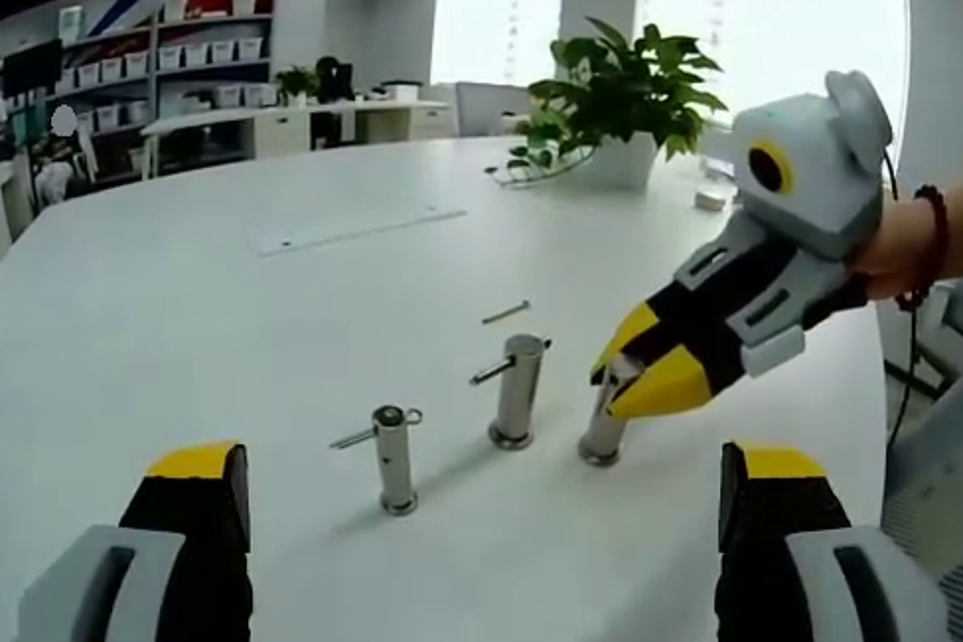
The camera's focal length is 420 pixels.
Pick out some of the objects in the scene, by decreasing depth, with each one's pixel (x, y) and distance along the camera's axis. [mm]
1. white storage bin: [257, 95], 4202 mm
2. white storage bin: [229, 95], 3982 mm
3. white storage bin: [249, 48], 3920 mm
4. white storage bin: [196, 56], 3528 mm
5. white storage bin: [168, 58], 3328 mm
6. green potted plant: [296, 83], 2901 mm
7. white desk: [277, 131], 2503 mm
8. green potted plant: [614, 105], 734 mm

